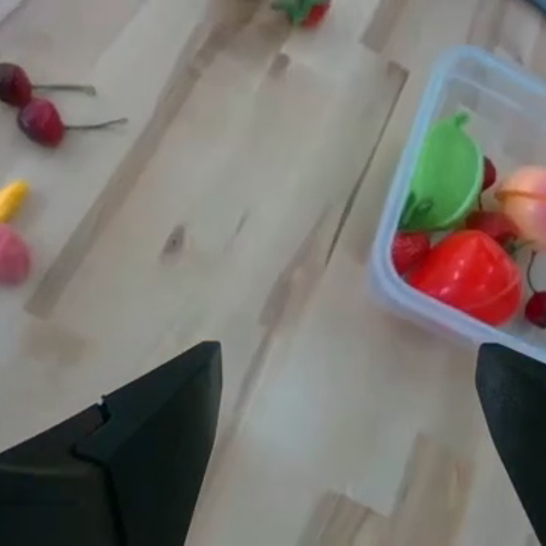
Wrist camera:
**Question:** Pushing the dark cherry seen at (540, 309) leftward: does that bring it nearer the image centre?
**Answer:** yes

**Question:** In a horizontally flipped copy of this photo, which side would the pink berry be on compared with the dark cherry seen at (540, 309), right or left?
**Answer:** right

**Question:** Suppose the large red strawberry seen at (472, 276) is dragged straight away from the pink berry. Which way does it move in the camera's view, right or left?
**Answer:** right

